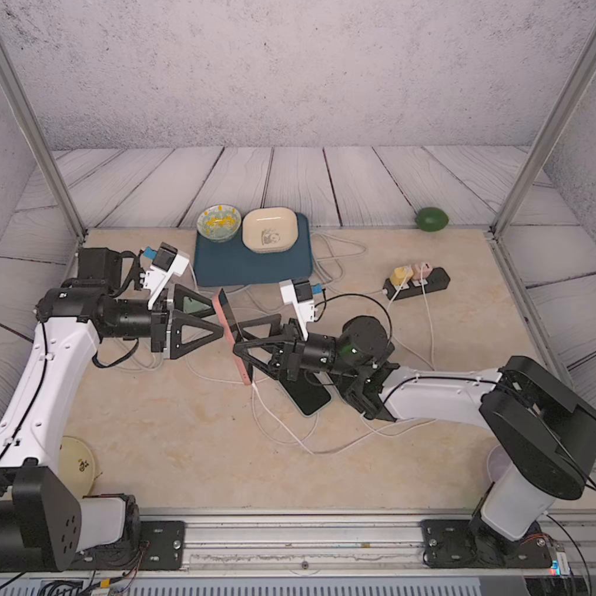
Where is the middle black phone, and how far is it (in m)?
(304, 389), 0.906 m
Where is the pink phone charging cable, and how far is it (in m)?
(379, 435), 0.865 m
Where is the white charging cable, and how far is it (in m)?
(306, 428), 0.879 m
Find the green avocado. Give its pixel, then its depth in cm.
(428, 219), 121.0 cm
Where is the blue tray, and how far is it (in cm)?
(217, 264), 114.4 cm
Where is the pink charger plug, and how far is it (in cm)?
(423, 270), 104.9 cm
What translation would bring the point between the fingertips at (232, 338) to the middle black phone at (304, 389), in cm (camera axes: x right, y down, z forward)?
13.0, 14.1, 21.8
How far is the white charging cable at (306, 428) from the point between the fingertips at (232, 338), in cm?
31.4
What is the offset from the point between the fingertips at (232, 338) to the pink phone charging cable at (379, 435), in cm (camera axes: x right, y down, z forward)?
27.4, 22.0, 17.8
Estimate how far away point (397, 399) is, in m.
0.618
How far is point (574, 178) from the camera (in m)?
0.974
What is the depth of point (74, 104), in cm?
99.0
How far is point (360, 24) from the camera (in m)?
0.872
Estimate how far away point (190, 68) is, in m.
0.938
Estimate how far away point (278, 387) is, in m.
0.934
